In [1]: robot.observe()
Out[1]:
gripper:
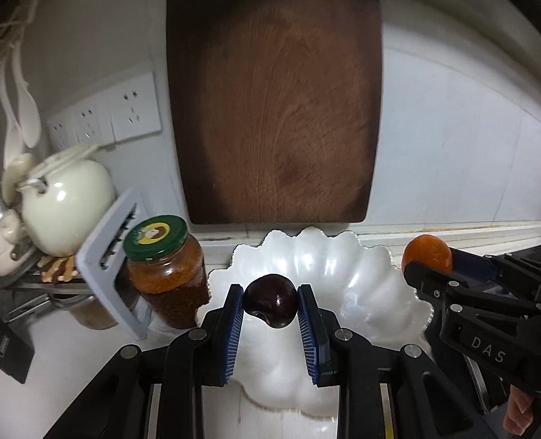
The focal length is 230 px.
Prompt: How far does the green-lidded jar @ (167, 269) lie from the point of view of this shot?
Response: Roughly 23.7 cm

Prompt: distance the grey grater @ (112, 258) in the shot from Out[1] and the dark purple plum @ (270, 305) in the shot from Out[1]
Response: Roughly 23.3 cm

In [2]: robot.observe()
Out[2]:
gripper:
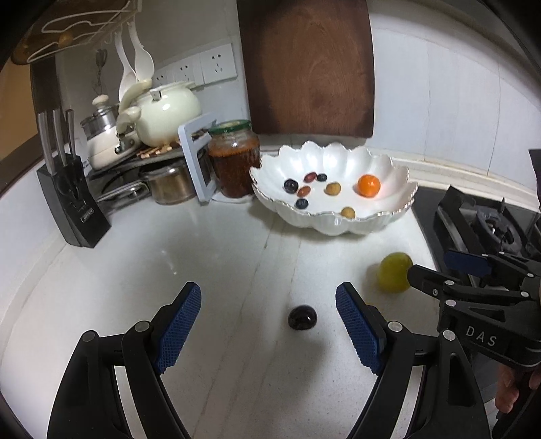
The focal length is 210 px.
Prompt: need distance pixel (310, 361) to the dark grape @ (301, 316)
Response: Roughly 4.7 cm

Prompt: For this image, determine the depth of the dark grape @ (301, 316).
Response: Roughly 18.9 cm

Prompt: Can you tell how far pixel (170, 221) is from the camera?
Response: Roughly 38.9 cm

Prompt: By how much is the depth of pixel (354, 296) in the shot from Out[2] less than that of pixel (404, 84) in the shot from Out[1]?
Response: 15.9 cm

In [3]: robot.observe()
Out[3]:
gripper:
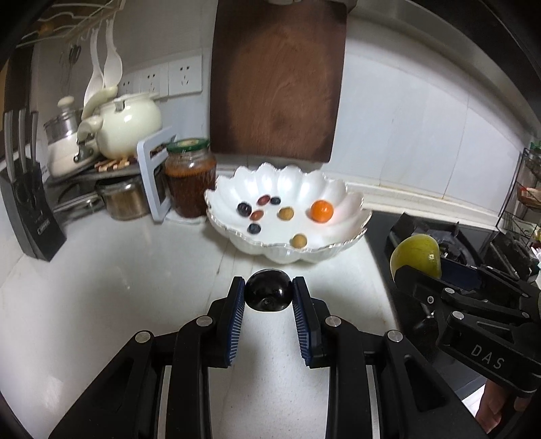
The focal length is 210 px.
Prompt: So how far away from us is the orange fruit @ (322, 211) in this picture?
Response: Roughly 38.0 cm

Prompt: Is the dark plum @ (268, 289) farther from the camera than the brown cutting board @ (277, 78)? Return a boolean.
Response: False

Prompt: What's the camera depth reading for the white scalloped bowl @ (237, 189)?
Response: Roughly 41.7 cm

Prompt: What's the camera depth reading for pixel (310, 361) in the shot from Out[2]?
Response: Roughly 17.0 cm

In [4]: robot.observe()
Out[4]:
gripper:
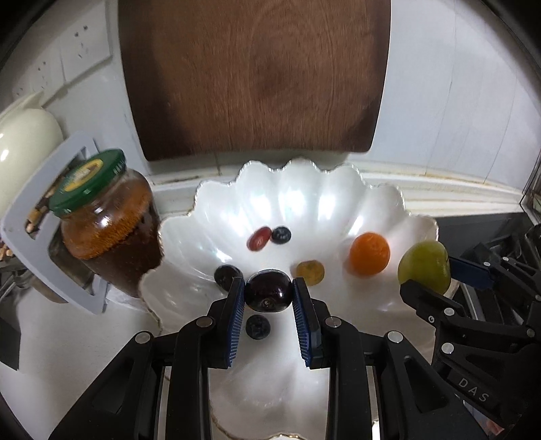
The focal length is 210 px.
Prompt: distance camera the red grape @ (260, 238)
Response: Roughly 22.9 cm

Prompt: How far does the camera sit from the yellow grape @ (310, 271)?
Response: Roughly 19.4 cm

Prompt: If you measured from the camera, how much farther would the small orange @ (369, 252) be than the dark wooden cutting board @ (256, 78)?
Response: Roughly 3.6 cm

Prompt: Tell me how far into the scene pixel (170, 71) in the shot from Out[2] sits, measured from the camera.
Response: Roughly 37.9 cm

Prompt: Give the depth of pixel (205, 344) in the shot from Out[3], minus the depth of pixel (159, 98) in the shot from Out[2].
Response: -24.2 cm

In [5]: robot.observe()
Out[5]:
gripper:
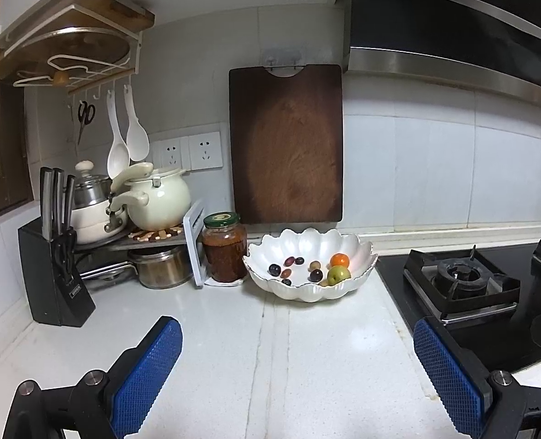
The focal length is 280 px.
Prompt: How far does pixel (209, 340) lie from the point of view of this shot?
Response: Roughly 44.8 cm

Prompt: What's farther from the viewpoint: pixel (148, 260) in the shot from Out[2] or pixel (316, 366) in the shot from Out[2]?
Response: Pixel (148, 260) in the shot from Out[2]

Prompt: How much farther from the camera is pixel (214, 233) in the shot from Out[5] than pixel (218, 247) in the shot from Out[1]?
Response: 21.0 cm

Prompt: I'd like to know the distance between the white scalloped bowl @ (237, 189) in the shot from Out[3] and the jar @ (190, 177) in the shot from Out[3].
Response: Roughly 10.7 cm

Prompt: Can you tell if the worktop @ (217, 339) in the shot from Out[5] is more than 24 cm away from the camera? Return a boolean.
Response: True

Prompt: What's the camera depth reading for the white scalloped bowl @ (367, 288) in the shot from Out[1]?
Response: Roughly 32.2 cm

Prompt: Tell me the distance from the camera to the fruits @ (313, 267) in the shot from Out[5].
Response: Roughly 62.4 cm

